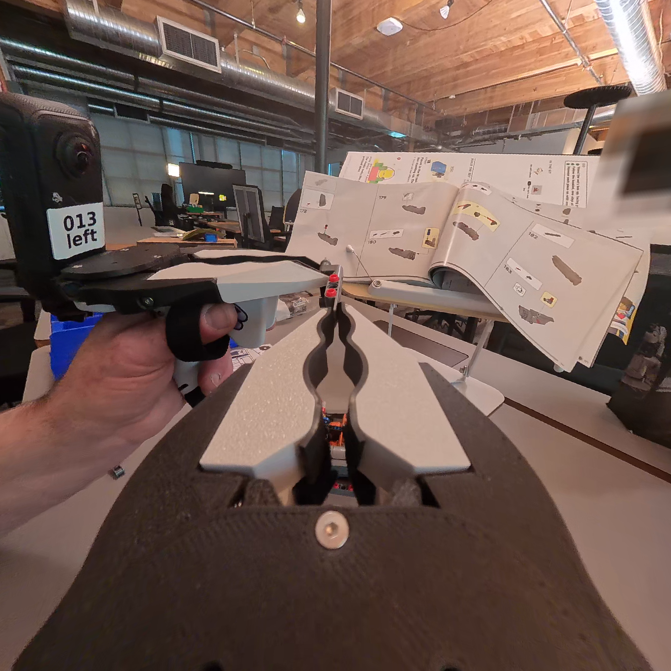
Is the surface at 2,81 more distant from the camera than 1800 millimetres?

Yes

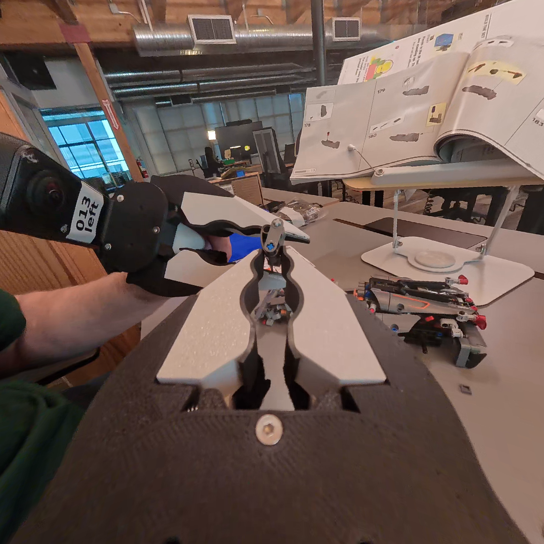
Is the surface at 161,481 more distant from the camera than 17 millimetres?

Yes

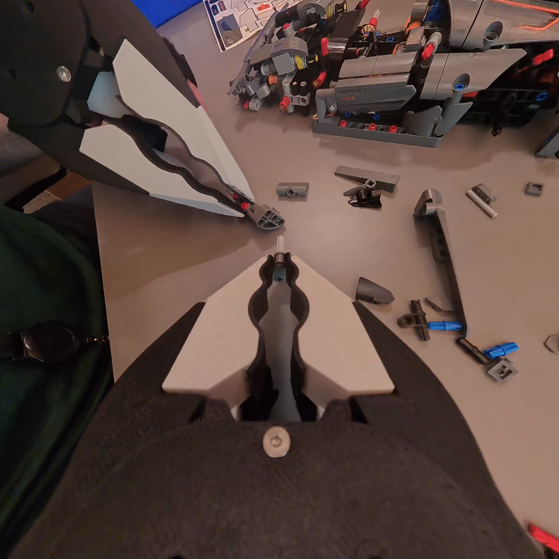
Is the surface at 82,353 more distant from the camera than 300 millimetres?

No

